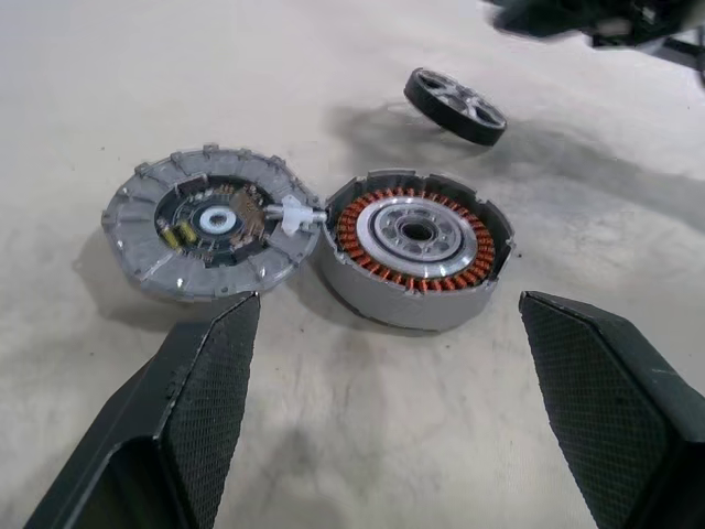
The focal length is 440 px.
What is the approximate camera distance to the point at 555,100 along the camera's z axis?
0.385m

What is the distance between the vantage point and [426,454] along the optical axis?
0.154m

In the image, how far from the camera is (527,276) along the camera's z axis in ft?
0.735

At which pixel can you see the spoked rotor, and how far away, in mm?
[456, 104], 289 mm

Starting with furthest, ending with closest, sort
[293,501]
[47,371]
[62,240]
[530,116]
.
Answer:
[530,116], [62,240], [47,371], [293,501]

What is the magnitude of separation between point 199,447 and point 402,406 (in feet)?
0.360

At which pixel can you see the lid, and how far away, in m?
[206,224], 0.183 m

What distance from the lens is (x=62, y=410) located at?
154 millimetres

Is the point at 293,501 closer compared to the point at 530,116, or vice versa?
the point at 293,501

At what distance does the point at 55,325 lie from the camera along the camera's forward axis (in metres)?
0.173

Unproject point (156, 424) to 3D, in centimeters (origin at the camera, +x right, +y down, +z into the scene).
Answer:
(-2.6, 2.1, 5.9)

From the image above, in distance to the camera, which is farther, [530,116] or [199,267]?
[530,116]

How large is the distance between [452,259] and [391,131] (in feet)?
0.490

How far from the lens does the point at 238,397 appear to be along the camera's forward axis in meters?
0.092

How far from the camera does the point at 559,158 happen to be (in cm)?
31.4

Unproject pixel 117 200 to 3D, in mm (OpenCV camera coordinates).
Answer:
(-96, -30, 178)

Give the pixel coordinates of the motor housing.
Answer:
[418,244]

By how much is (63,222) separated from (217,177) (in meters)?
0.083

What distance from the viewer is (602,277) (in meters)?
0.229

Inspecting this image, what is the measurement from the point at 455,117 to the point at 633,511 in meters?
0.259
